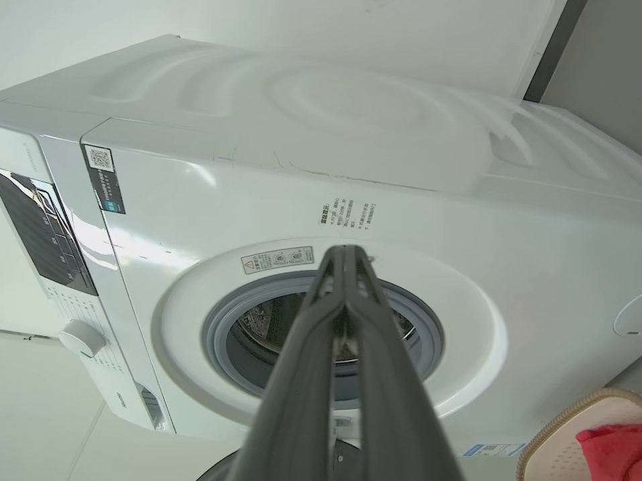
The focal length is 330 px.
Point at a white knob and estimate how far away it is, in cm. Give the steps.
Location: (79, 337)
Opposite edges: (65, 326), (98, 351)
Size in pixels = √((98 - 65)² + (351 - 326)²) = 41 px
Actual size ≈ 5.3 cm
Depth = focal length · actual size / size in pixels = 330 · 5.3 / 41 = 42.7 cm
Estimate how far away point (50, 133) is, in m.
0.266
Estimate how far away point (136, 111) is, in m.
0.320
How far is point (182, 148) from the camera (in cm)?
28.0
